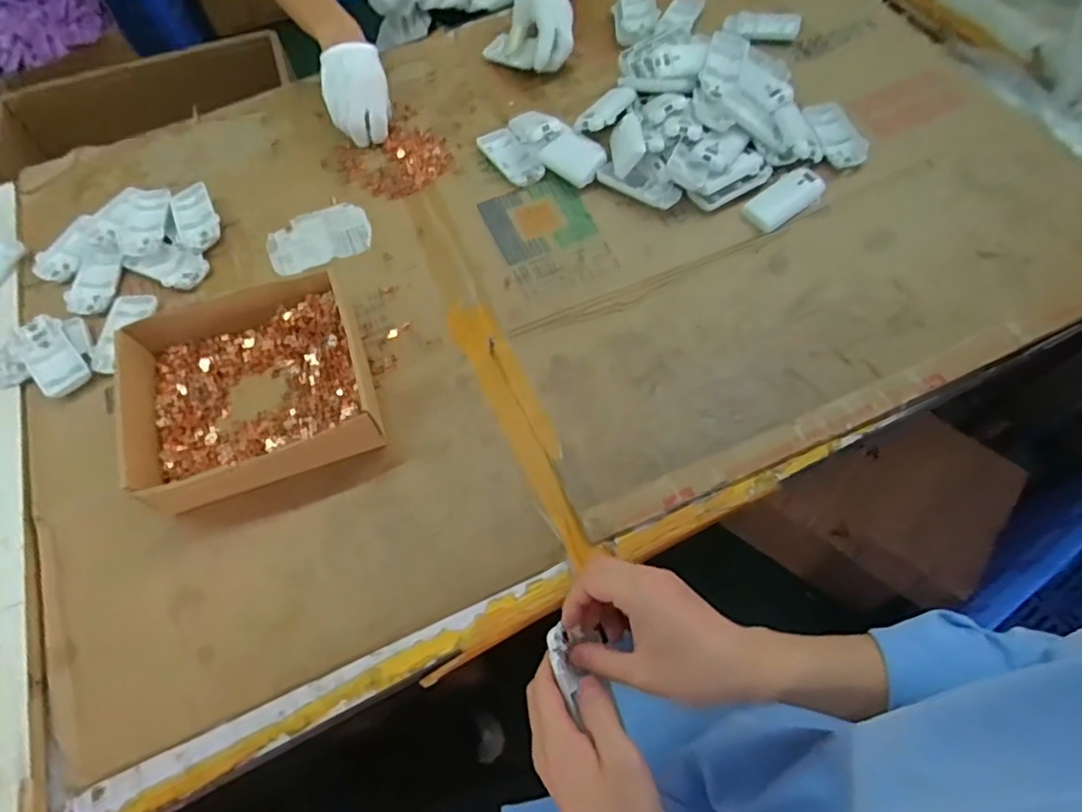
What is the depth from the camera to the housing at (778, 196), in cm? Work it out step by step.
Edges: (749, 222), (819, 175)
Actual size parallel to the image plane ~ 9.7 cm
Size in pixels = sqrt((819 - 749)**2 + (222 - 175)**2) = 84 px
Focal length ~ 620 px
Distance = focal length * actual size / size in pixels = 620 * 9.7 / 84 = 71.6 cm
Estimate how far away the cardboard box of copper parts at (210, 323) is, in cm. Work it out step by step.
Edges: (115, 427), (367, 357)
Actual size parallel to the image plane ~ 25.2 cm
Size in pixels = sqrt((367 - 115)**2 + (427 - 357)**2) = 262 px
Distance = focal length * actual size / size in pixels = 620 * 25.2 / 262 = 59.6 cm
